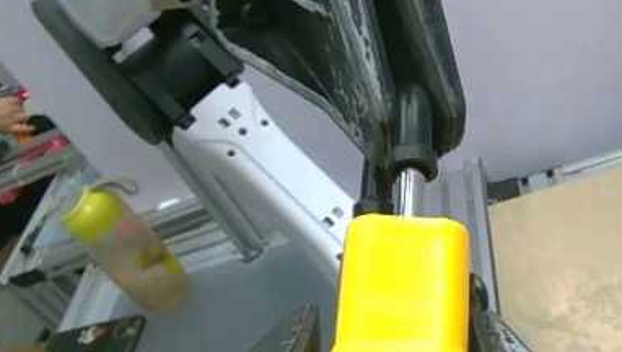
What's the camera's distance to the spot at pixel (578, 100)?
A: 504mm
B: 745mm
B

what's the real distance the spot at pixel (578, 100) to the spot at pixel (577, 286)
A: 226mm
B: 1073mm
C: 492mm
A

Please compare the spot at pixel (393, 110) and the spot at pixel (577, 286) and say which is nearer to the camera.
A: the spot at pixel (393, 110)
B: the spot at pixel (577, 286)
A

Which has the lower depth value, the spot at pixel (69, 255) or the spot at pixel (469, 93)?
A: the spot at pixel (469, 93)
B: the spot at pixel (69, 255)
A

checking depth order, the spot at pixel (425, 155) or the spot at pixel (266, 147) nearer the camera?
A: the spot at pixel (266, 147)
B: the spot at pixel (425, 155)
B

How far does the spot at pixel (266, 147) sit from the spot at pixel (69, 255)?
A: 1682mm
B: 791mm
B

